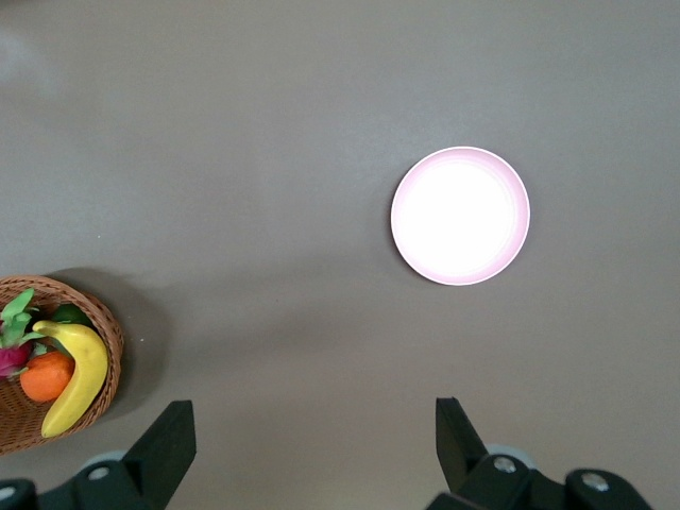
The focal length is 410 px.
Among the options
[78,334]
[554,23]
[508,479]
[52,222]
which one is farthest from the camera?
[52,222]

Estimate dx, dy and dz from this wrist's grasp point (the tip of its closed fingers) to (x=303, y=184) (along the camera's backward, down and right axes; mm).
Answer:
(-440, -166, -47)

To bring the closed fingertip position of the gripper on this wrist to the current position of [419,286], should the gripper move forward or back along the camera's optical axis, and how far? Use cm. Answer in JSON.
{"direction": "forward", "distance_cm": 45.5}

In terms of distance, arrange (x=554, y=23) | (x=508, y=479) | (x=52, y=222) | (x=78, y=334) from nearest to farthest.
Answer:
(x=508, y=479) < (x=78, y=334) < (x=554, y=23) < (x=52, y=222)

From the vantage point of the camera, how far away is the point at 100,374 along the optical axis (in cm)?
56.0

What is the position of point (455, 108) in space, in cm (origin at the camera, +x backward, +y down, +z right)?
(-58.4, -21.1, 16.1)

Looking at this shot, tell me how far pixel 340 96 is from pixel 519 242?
12.98 inches

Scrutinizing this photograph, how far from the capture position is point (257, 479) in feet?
2.191

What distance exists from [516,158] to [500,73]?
0.397ft

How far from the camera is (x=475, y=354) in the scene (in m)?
0.630

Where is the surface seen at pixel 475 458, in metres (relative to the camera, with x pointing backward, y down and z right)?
(-0.113, 0.056, 0.037)

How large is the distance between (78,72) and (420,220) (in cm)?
54.1

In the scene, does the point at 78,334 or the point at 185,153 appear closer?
the point at 78,334

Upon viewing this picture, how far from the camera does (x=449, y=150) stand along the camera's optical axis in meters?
0.574

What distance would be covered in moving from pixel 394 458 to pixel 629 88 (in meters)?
0.651

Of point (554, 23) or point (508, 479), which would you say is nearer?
point (508, 479)

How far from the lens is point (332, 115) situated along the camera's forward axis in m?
0.590

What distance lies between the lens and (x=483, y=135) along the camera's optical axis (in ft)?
1.928

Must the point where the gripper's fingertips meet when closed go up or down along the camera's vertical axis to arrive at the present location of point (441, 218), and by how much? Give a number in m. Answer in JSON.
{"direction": "up", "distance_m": 0.115}

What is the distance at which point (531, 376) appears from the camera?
0.632 m

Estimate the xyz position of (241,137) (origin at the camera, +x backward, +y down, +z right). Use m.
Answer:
(-0.598, -0.174, -0.147)

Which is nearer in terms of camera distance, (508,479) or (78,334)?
(508,479)

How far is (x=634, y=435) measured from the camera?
25.20 inches

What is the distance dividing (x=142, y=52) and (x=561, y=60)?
0.595 m

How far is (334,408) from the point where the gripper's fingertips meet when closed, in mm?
516

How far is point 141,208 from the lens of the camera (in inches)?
24.19

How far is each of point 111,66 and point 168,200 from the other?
8.14 inches
